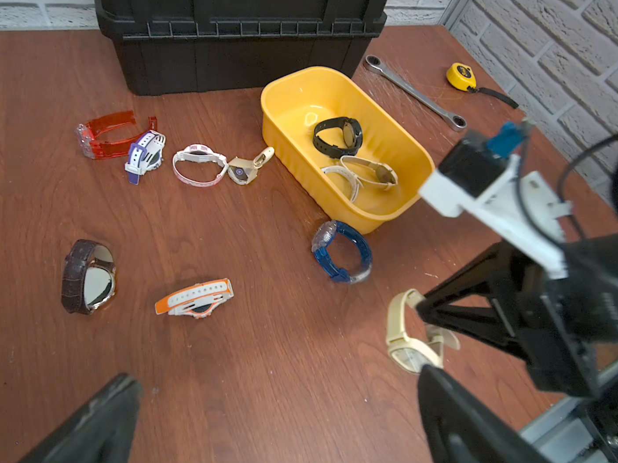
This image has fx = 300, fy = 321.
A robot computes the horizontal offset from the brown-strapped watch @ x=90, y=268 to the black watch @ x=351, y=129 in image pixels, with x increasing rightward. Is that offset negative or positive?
positive
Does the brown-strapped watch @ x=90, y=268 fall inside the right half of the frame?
no
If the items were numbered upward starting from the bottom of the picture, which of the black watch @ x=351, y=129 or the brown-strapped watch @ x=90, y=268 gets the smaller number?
the brown-strapped watch
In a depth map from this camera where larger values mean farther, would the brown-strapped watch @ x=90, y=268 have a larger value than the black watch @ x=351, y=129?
no
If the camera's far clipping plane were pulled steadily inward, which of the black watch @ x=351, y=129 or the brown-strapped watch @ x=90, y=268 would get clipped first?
the black watch
